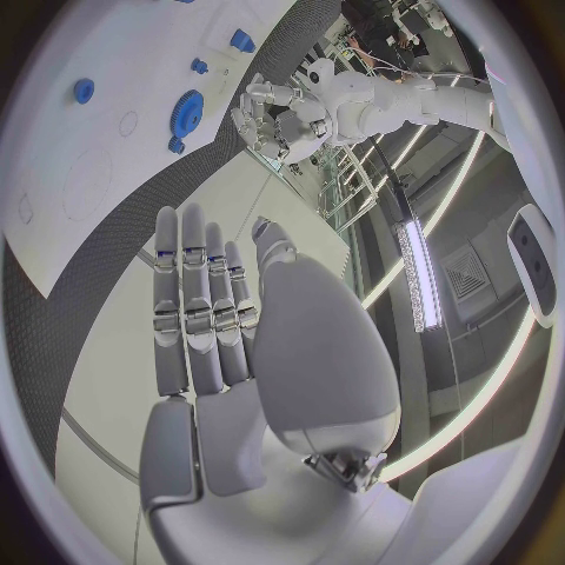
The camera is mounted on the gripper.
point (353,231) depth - 227cm
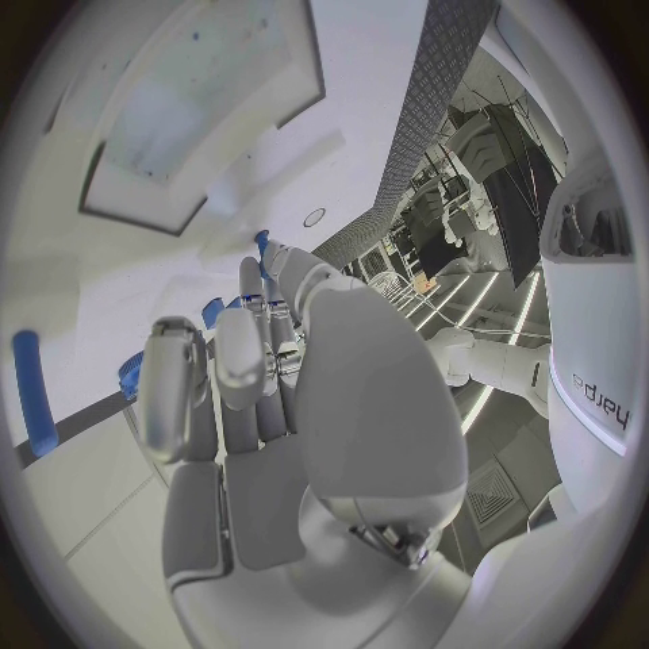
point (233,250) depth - 12cm
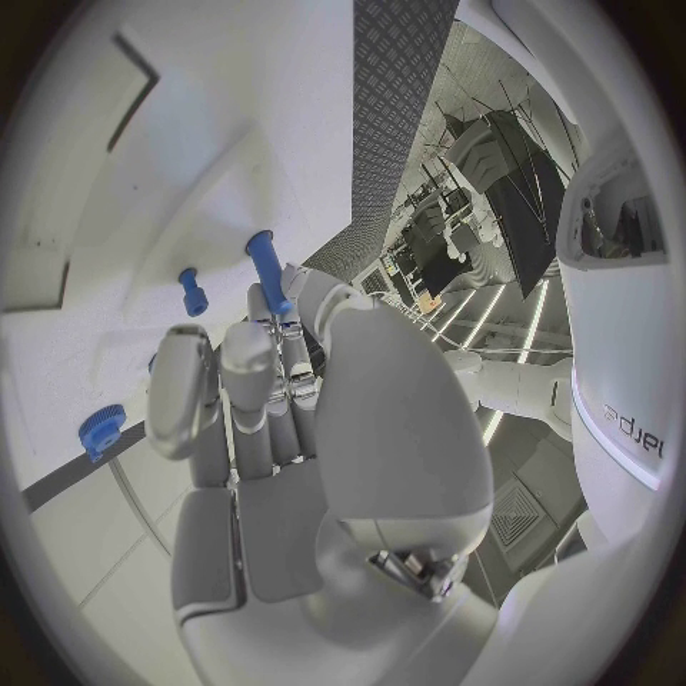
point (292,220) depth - 13cm
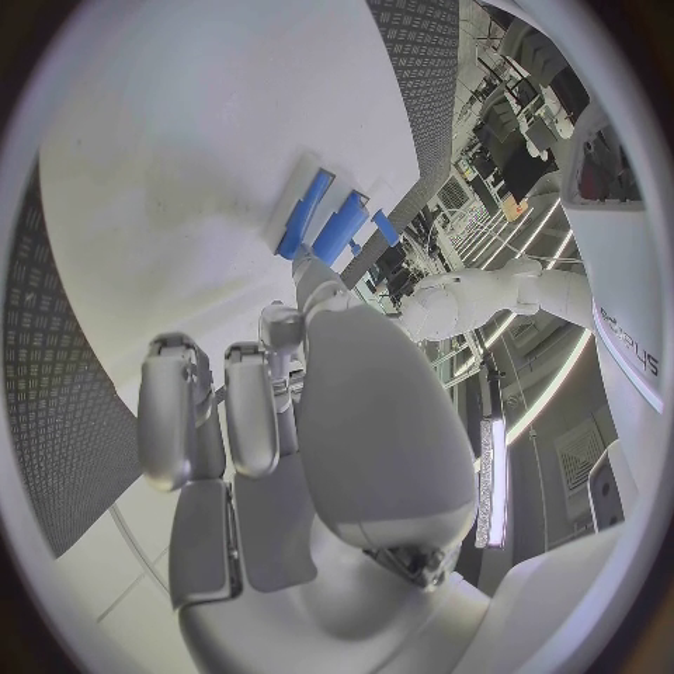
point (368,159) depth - 13cm
